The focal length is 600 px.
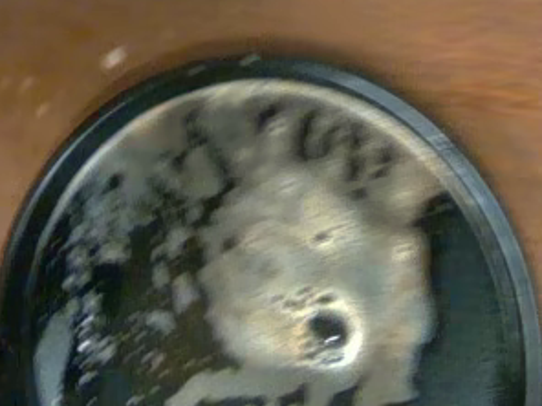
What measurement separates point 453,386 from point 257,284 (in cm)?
13.2

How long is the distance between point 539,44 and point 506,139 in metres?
0.06

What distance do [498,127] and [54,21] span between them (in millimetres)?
342

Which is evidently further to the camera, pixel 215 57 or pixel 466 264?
pixel 215 57

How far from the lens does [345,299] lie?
1.202 ft

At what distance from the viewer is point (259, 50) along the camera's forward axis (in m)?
0.40

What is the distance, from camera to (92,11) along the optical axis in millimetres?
452

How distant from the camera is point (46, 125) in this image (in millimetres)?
456

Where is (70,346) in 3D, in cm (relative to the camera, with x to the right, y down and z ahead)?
(-13.8, 9.9, 42.7)

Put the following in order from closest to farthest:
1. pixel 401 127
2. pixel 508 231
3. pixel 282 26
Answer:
1. pixel 508 231
2. pixel 401 127
3. pixel 282 26

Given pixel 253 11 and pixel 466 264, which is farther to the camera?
pixel 253 11

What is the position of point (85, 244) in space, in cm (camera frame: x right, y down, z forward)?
(-13.1, 2.8, 43.0)

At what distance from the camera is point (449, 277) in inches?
13.64

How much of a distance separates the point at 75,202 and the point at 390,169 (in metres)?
0.23

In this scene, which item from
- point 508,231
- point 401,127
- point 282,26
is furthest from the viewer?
point 282,26

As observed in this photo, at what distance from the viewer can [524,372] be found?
316 mm

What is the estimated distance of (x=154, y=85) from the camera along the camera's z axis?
408mm

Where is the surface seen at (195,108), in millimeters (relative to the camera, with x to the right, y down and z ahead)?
(-52, -65, 409)

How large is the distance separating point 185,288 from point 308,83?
15.7cm

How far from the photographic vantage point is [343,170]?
37.2 centimetres

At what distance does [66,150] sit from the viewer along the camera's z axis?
1.396 feet

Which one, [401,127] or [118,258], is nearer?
[401,127]

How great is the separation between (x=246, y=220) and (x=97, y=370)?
14.6 centimetres
